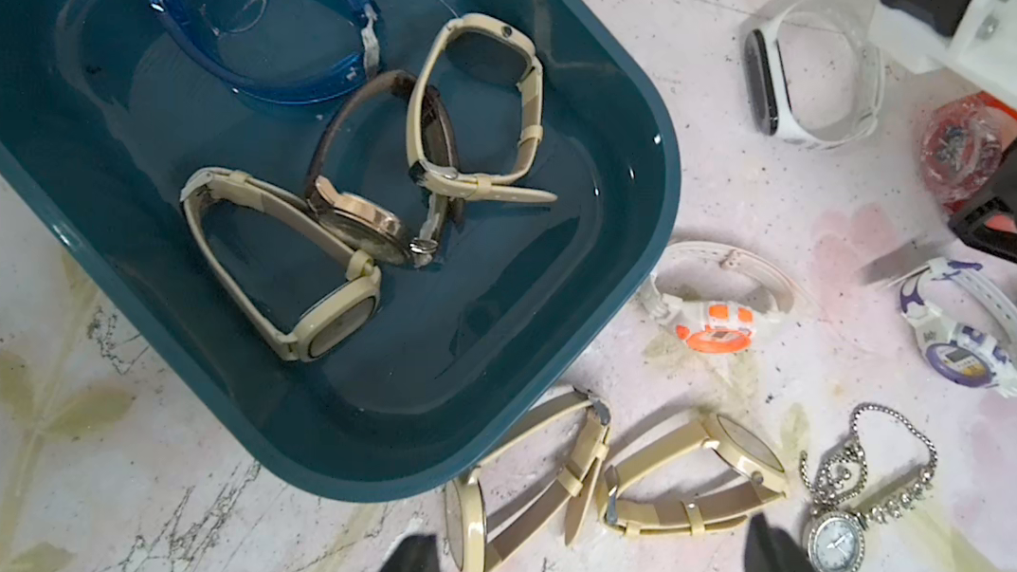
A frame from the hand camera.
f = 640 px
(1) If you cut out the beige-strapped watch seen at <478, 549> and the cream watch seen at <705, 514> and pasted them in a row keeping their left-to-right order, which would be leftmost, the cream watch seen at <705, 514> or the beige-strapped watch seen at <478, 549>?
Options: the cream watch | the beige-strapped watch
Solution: the beige-strapped watch
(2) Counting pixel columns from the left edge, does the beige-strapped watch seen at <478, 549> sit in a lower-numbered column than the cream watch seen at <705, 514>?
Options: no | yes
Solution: yes
